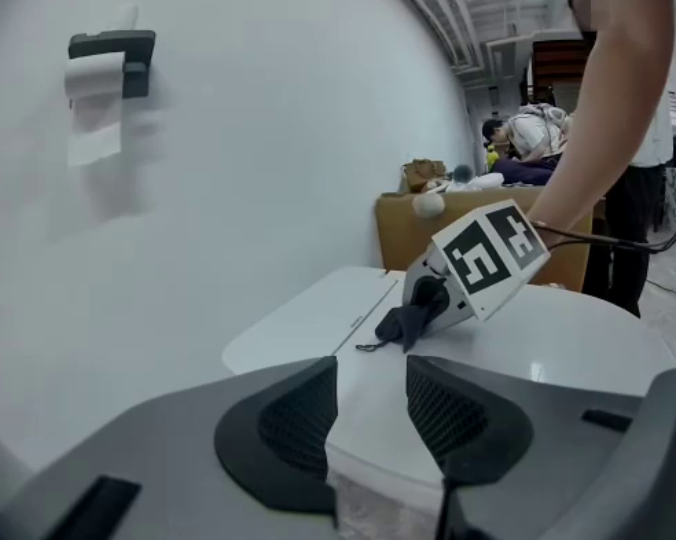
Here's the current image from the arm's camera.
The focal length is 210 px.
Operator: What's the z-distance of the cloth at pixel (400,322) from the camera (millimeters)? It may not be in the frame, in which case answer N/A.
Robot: Its depth is about 251mm.
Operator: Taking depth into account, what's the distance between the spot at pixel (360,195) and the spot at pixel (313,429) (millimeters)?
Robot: Just about 801mm.
